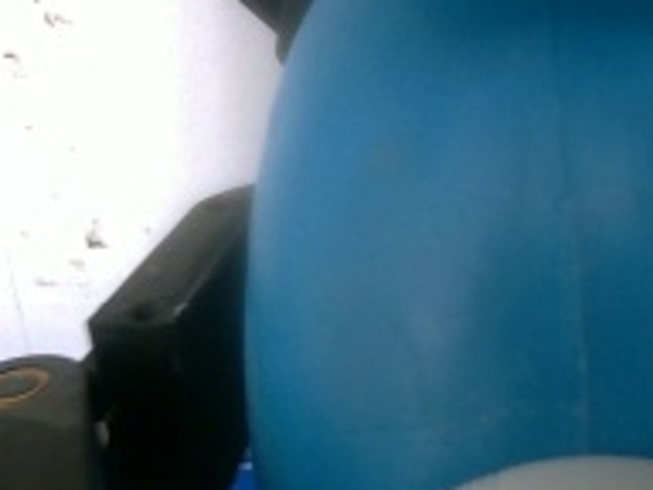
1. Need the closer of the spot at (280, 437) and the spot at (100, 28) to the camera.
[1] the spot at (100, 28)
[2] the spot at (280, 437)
2
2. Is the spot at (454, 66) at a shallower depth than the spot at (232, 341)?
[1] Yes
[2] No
1
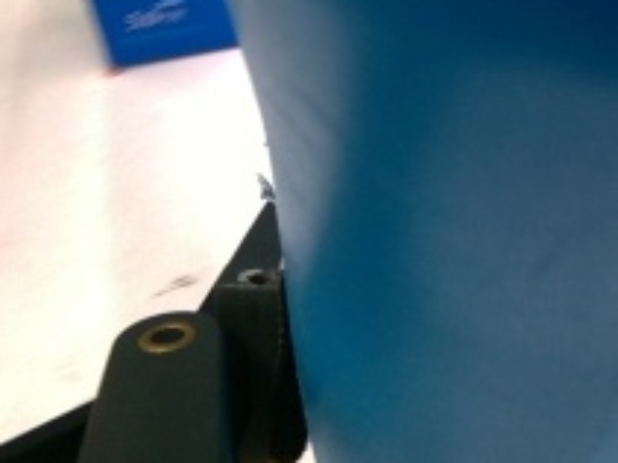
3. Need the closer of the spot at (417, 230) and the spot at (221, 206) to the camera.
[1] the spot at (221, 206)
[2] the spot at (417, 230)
2
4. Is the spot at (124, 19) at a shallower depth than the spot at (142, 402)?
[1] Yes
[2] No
2
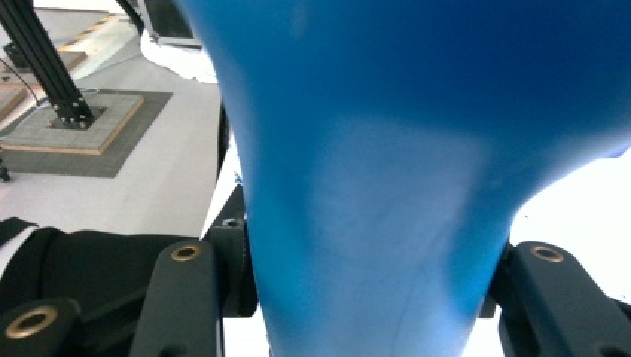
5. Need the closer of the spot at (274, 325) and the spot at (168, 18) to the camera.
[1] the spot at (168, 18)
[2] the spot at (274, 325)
2
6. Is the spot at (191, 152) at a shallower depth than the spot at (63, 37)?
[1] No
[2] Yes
2
